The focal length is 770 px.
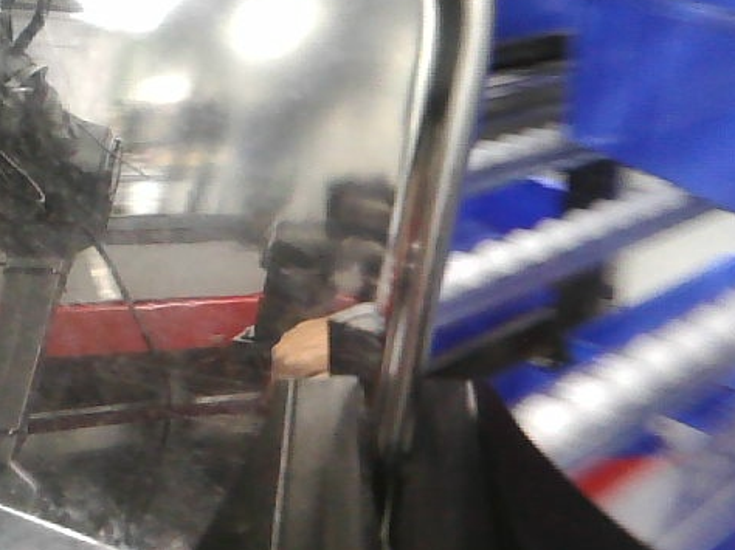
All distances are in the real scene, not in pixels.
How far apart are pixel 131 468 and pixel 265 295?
5.3 cm

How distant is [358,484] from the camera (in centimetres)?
9.4

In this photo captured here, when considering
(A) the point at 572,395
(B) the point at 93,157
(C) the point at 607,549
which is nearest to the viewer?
(C) the point at 607,549

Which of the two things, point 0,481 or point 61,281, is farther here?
point 0,481

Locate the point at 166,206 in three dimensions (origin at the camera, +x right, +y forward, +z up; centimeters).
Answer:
(-3.6, 13.8, 1.2)

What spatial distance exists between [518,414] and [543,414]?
1.6cm

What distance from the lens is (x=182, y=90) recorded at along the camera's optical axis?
13.2 centimetres

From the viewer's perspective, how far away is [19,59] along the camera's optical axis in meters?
0.125

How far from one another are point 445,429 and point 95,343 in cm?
6.8

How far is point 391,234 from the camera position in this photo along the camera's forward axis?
12.3cm

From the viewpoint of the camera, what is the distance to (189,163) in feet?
0.444

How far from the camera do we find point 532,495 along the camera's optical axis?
0.087m

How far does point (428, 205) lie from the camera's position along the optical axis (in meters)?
0.118

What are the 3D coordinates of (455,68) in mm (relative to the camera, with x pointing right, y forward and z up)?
(14, 117, 32)

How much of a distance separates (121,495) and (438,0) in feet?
0.383

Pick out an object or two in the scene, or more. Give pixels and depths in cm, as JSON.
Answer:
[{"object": "silver tray", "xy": [216, 110], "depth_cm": 13.2}]

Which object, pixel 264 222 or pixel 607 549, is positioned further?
pixel 264 222

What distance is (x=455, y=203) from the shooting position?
0.119 meters
